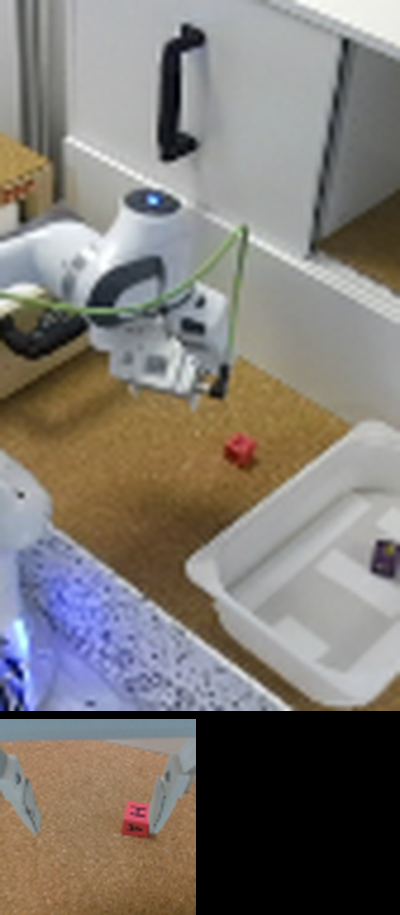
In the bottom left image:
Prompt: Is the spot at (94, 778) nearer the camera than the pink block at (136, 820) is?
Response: no

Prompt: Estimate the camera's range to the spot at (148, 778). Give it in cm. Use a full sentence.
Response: Looking through the camera, the spot at (148, 778) is about 41.5 cm away.

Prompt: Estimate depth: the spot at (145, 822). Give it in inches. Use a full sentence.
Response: From the viewpoint of this photo, the spot at (145, 822) is 12.5 in away.

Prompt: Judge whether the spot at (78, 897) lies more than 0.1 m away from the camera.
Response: yes

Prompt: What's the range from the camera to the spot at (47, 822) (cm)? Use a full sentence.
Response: The camera sees the spot at (47, 822) at a depth of 34.9 cm.

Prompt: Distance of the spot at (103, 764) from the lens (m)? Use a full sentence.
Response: From where the picture was taken, the spot at (103, 764) is about 0.431 m away.

